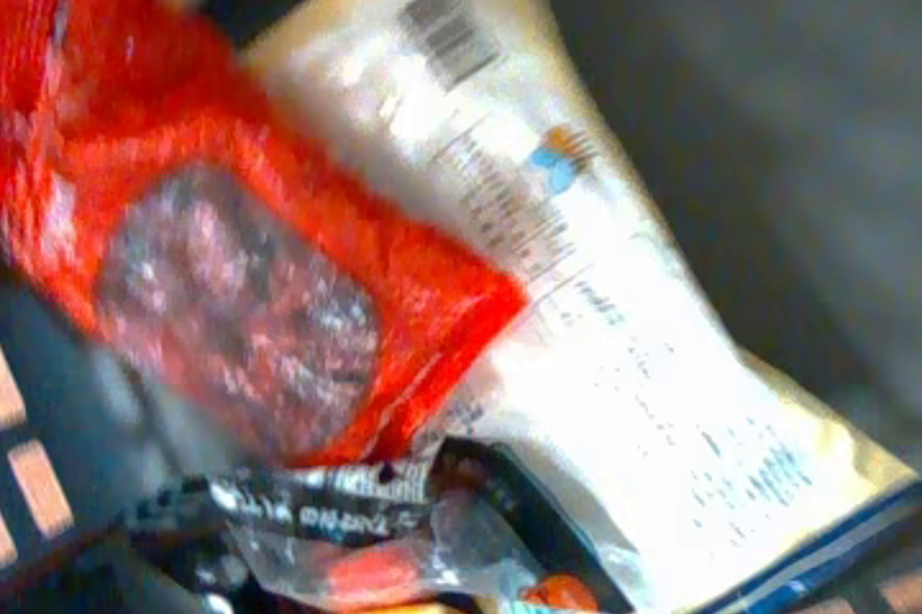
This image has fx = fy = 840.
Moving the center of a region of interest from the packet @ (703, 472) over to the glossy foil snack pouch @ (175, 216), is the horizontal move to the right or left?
left
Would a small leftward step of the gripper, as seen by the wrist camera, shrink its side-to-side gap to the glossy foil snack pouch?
yes
